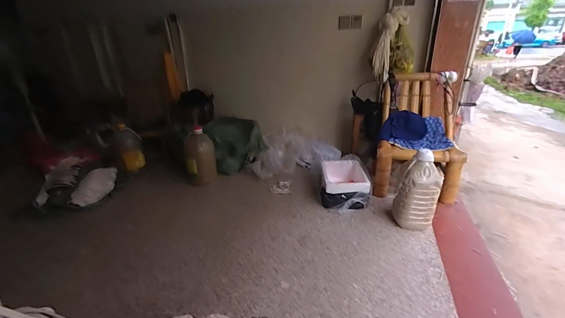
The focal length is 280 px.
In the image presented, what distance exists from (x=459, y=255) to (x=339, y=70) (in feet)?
4.953

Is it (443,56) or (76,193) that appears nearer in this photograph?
(76,193)

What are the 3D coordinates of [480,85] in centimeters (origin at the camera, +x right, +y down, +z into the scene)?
(135.7, -50.2, 190.2)

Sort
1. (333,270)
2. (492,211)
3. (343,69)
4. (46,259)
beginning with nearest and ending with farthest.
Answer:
(333,270), (46,259), (492,211), (343,69)

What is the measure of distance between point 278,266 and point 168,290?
17.38 inches

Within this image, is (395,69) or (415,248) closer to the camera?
(415,248)

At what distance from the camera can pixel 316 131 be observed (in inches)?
94.21

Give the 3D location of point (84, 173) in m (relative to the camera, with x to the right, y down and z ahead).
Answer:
(-1.197, 0.087, 1.674)

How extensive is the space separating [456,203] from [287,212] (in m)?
0.957

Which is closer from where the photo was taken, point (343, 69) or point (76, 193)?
point (76, 193)

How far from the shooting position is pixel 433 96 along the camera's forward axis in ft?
5.614

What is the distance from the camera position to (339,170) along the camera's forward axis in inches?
70.14

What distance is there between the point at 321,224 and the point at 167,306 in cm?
78.2

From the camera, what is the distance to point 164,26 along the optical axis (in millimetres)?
1950

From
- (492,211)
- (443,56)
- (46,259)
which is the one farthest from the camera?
(443,56)

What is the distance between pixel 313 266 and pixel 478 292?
0.621m

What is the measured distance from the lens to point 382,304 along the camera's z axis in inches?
40.08

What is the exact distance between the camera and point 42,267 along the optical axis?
1382 mm

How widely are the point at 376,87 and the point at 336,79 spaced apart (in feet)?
1.545

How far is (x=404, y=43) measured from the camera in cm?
172.0

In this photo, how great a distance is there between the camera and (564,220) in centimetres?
151.3

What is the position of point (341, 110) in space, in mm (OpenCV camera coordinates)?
(483, -397, 2285)

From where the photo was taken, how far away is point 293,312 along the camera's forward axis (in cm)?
100.1
